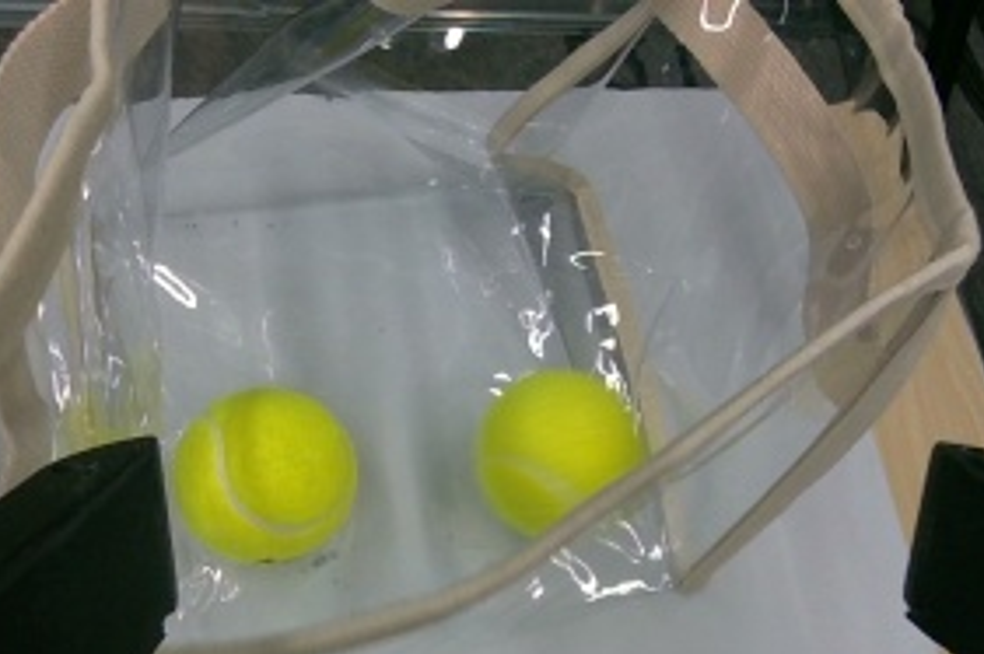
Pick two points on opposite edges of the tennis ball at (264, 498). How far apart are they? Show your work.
Physical size ≈ 6.2 cm
Edge pixels: (264, 389), (264, 561)
Apparent size = 561 - 389 = 172 px
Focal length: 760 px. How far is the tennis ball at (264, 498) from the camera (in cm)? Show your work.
Depth = focal length · physical size / apparent size = 760 · 6.2 / 172 = 27.4 cm
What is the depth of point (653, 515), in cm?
34.8
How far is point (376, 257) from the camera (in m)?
0.363
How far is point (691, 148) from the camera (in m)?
0.408
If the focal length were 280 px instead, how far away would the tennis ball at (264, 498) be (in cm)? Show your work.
Depth = focal length · physical size / apparent size = 280 · 6.2 / 172 = 10.1 cm
